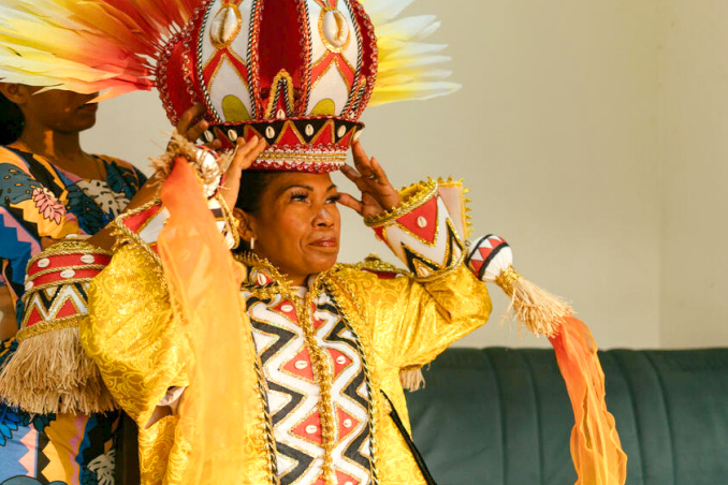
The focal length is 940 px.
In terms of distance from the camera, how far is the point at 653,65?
431cm

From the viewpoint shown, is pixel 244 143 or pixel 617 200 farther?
pixel 617 200

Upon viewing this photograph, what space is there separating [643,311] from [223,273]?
3323 mm

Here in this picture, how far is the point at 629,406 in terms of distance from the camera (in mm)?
3451

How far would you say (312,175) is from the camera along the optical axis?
62.0 inches

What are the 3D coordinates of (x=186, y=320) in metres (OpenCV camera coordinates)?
(-0.25, 0.11, 1.30)

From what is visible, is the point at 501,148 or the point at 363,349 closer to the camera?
the point at 363,349

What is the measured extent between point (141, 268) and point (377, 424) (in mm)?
507

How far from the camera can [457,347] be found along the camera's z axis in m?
3.44

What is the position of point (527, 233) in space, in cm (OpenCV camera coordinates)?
(66, -4, 386)

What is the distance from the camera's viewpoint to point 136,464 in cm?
157

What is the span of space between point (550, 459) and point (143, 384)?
2163 millimetres

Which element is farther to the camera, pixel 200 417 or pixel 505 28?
pixel 505 28

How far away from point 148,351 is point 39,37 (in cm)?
56

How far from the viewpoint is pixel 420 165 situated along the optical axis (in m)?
3.50

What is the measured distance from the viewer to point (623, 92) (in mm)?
4192

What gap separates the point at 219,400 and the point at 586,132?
10.1 ft

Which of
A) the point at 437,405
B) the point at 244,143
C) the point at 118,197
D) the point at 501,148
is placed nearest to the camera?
the point at 244,143

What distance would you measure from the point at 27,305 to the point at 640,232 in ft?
10.8

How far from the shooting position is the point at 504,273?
5.82 feet

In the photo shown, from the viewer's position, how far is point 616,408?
343 cm

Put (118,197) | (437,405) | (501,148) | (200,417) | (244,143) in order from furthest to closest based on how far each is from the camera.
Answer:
(501,148) > (437,405) > (118,197) > (244,143) > (200,417)

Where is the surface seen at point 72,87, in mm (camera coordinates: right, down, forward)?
(-475, -253, 1502)
